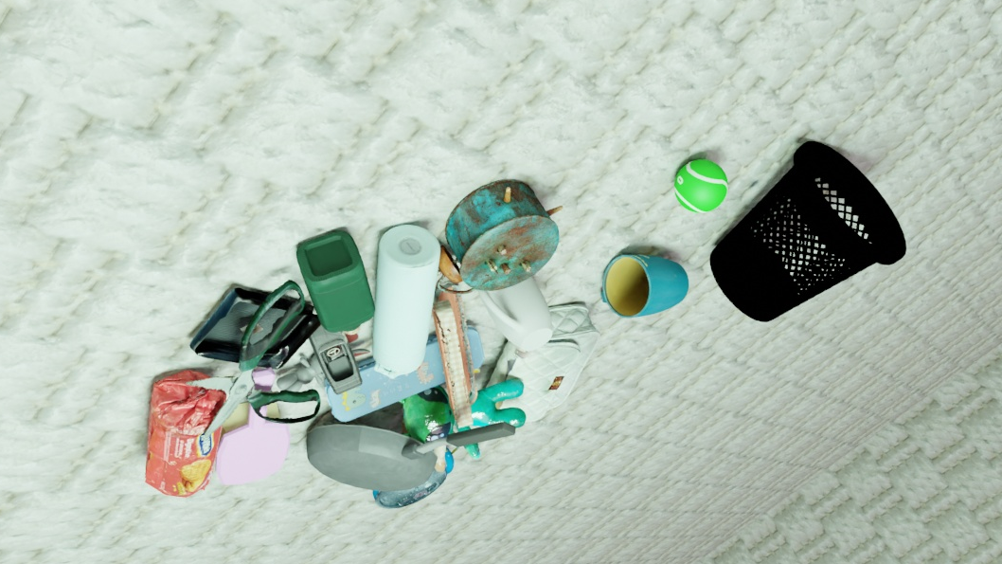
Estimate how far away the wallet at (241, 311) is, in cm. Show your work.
Edges: (190, 345), (319, 323)
Real size parallel to the image plane ~ 14.0 cm
Apparent size = sqrt((319 - 190)**2 + (345 - 323)**2) = 131 px
Focal length ~ 870 px
Depth = focal length * real size / apparent size = 870 * 14.0 / 131 = 93.0 cm
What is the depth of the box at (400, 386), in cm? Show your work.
Edges: (328, 402), (480, 341)
Real size parallel to the image plane ~ 20.8 cm
Apparent size = sqrt((480 - 328)**2 + (402 - 341)**2) = 164 px
Depth = focal length * real size / apparent size = 870 * 20.8 / 164 = 110.3 cm
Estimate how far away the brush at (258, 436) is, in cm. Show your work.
Edges: (274, 374), (218, 479)
Real size parallel to the image plane ~ 14.3 cm
Apparent size = sqrt((274 - 218)**2 + (479 - 374)**2) = 119 px
Depth = focal length * real size / apparent size = 870 * 14.3 / 119 = 104.5 cm
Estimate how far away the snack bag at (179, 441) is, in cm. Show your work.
Edges: (191, 369), (179, 496)
Real size parallel to the image plane ~ 14.3 cm
Apparent size = sqrt((191 - 179)**2 + (496 - 369)**2) = 128 px
Depth = focal length * real size / apparent size = 870 * 14.3 / 128 = 97.2 cm
